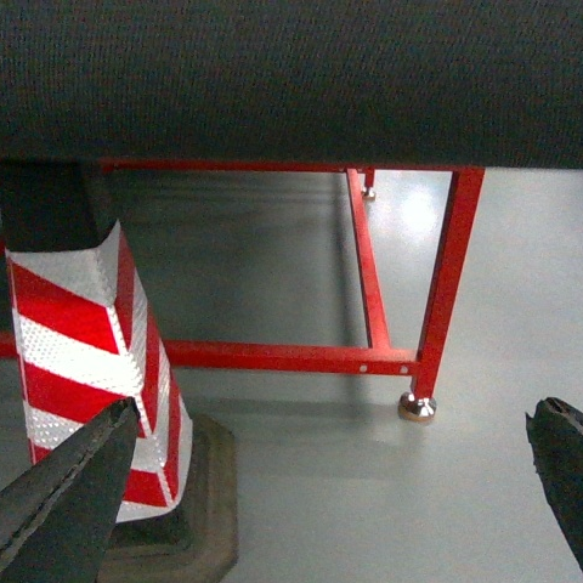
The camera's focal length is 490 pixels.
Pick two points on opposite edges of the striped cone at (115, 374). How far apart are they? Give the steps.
Physical size ≈ 20.0 cm
Endpoints: (25, 398), (167, 361)
Size in the image = √((167 − 25)² + (398 − 361)²) = 147 px
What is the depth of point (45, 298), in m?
0.559
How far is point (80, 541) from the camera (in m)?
0.081
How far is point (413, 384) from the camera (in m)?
0.986
